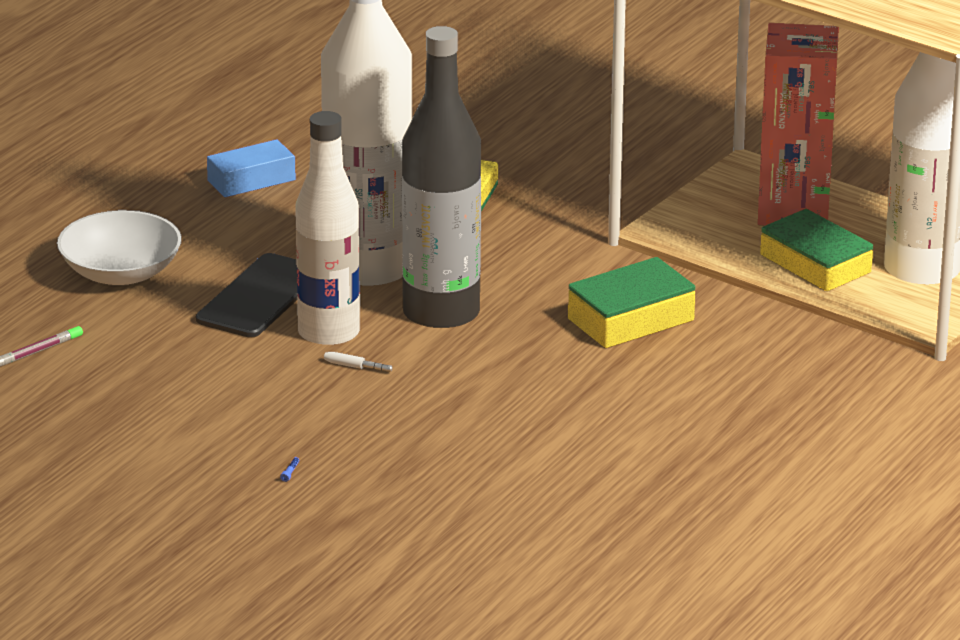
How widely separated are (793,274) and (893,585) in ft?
1.757

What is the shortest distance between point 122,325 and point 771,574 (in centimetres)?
74.1

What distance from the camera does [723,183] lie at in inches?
164.16

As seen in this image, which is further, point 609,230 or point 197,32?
point 197,32

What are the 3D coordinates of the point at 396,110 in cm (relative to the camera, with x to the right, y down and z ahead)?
(-8.1, -20.3, 391.7)

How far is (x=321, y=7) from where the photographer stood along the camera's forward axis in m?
4.540

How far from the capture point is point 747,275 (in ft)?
13.141

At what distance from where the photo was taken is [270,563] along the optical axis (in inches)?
140.86

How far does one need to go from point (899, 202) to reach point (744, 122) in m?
0.305

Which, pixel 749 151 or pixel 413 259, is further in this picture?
pixel 749 151

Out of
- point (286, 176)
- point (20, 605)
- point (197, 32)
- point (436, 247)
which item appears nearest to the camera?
point (20, 605)

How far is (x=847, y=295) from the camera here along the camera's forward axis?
3.973 metres

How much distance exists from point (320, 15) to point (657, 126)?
0.452m

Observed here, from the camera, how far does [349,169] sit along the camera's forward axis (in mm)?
3940

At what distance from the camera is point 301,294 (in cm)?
389.1

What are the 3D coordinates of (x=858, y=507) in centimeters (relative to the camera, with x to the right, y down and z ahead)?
(34.3, 17.0, 366.1)

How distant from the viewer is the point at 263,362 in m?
3.874

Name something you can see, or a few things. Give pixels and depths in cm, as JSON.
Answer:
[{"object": "bottle", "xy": [327, 240], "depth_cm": 384.5}]
